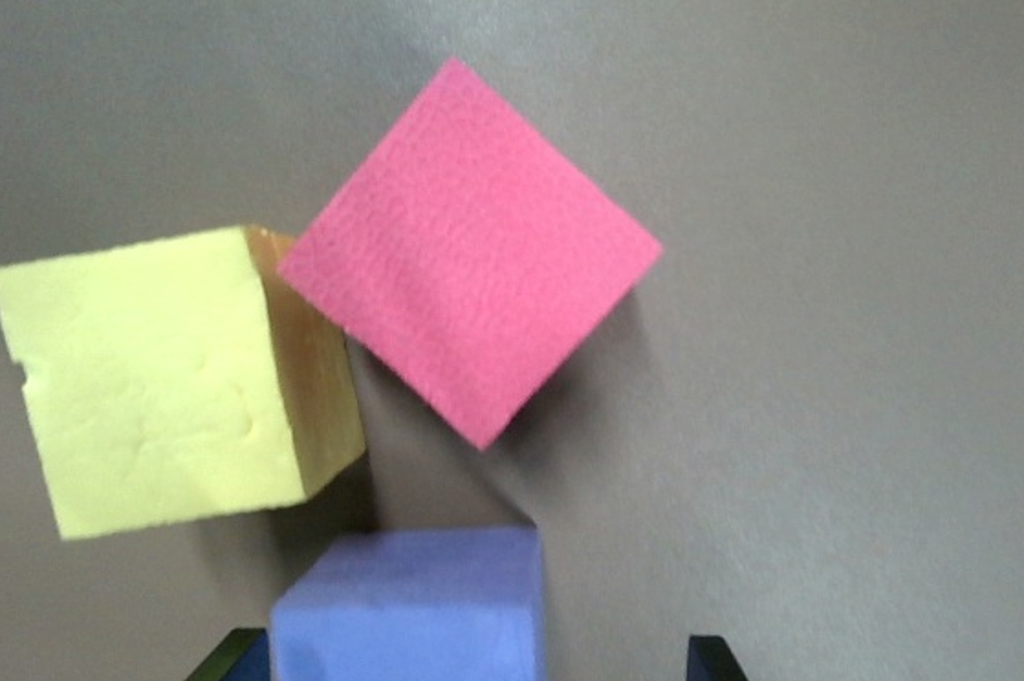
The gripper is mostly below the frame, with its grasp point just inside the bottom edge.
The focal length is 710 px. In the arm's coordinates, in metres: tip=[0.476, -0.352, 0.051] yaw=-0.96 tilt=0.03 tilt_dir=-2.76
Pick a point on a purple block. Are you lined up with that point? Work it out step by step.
Purple block: at (411, 678)
Going straight down, the gripper lands at: (479, 671)
Offset right in the picture ≈ -0.016 m
Offset up in the picture ≈ -0.001 m
Picture right, in the arm's axes = (cos(yaw), sin(yaw)) = (cos(-0.96), sin(-0.96)) = (0.574, -0.819)
Picture up, in the arm's axes = (-sin(yaw), cos(yaw)) = (0.819, 0.574)
Move = offset right · picture right + offset up · picture up = -0.016 · (0.574, -0.819) + (-0.001) · (0.819, 0.574) = (-0.010, 0.013) m
Goal = tip + move = (0.476, -0.352) + (-0.010, 0.013) = (0.466, -0.339) m
Length of the move = √((-0.010)² + 0.013²) = 0.016 m
Lined up (within 0.02 m)? 0.016 < 0.02, so yes
